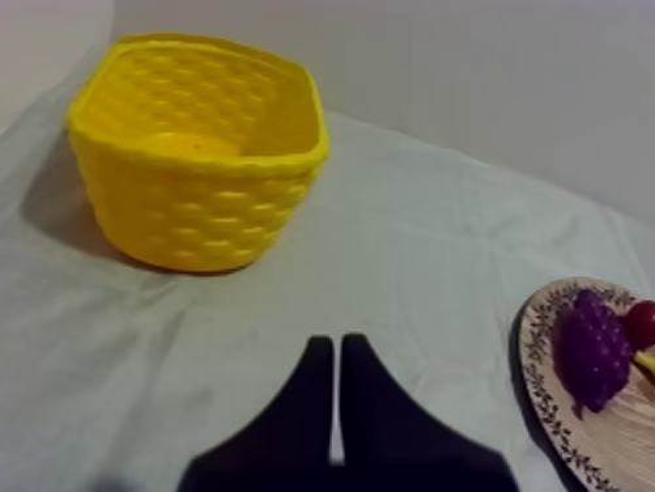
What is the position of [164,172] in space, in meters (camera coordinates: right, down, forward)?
(-0.102, -0.046, 0.302)

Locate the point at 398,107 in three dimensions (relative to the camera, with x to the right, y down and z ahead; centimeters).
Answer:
(9.7, -18.9, 67.4)

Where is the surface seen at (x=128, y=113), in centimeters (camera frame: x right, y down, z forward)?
(-19.6, -13.2, 46.1)

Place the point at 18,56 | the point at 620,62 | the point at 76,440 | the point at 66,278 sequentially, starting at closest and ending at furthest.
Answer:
the point at 76,440 < the point at 66,278 < the point at 18,56 < the point at 620,62

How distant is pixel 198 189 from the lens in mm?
315

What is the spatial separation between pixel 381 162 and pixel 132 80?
1.004ft

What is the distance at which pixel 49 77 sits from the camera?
51.4 centimetres

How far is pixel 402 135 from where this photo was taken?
0.691 m

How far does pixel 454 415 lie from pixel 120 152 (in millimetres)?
293

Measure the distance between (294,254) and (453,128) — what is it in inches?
14.31

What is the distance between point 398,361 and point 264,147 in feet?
0.807

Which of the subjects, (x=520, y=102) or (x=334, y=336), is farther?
(x=520, y=102)

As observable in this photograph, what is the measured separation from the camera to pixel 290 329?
374 mm

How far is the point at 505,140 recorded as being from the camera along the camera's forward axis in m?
0.686

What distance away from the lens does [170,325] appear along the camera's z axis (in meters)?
0.342

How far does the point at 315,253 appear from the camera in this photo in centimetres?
44.9

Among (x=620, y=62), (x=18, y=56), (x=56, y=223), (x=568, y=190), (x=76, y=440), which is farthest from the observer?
(x=568, y=190)

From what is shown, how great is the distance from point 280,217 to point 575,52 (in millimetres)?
509

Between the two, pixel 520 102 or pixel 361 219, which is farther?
pixel 520 102

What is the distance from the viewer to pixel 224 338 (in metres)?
0.349

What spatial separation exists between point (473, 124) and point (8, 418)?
0.647 metres

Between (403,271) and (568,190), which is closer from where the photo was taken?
(403,271)

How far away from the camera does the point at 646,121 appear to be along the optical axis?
0.642 meters
